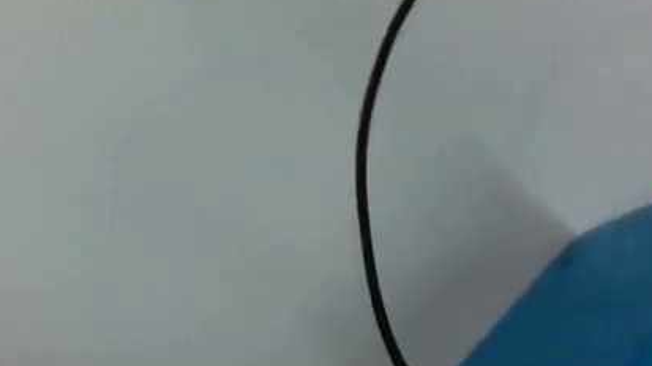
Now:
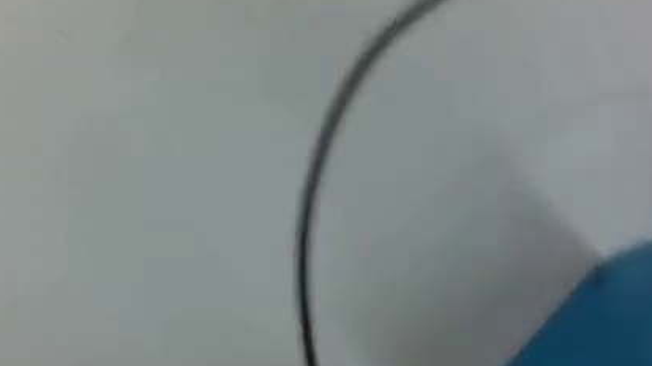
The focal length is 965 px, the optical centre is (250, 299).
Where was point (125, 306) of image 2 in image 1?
[181, 194]
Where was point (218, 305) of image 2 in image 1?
[272, 194]
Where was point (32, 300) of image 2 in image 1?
[91, 187]
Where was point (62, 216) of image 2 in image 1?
[118, 107]
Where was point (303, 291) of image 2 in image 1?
[356, 182]
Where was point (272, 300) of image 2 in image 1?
[325, 190]
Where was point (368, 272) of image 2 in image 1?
[421, 164]
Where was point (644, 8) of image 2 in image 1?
out of view
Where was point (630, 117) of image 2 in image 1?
out of view
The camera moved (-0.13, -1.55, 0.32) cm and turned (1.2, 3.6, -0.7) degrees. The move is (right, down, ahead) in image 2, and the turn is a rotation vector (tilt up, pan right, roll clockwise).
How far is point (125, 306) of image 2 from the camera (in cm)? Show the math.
Match in image 1: (181, 194)
Lens distortion: small
Without the rotation = (181, 194) rotated by (-1.2, -3.6, 0.7) degrees = (121, 213)
Shift in y = 213 - 306 = -93 px
Pixels from centre = 213 - 299 = -86 px
Depth = (focal length × move down - pixels from centre × move ahead) / shift = (965 × (-1.55) - (-86) × 0.32) / (-93) = (-1495.75 - (-27.52)) / (-93) = -1468.23 / (-93) = 15.8 cm
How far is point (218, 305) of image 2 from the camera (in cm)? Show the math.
Match in image 1: (272, 194)
Lens distortion: small
Without the rotation = (272, 194) rotated by (-1.2, -3.6, 0.7) degrees = (213, 214)
Shift in y = 214 - 305 = -91 px
Pixels from centre = 214 - 299 = -85 px
Depth = (focal length × move down - pixels from centre × move ahead) / shift = (965 × (-1.55) - (-85) × 0.32) / (-91) = (-1495.75 - (-27.2)) / (-91) = -1468.55 / (-91) = 16.1 cm
